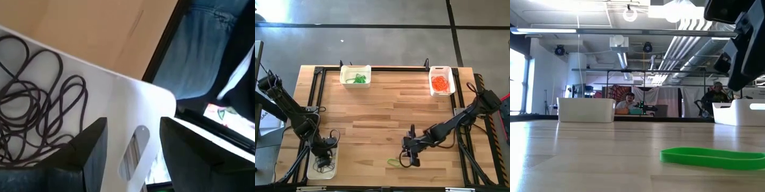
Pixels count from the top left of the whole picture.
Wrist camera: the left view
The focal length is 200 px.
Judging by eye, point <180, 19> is 26 cm from the camera.
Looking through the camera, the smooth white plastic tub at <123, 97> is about 22 cm away.
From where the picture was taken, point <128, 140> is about 20 cm away.
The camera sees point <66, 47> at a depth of 18 cm.
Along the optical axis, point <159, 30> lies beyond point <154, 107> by 7 cm.
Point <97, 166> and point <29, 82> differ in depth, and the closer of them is point <97, 166>.
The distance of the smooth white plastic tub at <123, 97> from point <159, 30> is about 10 cm.
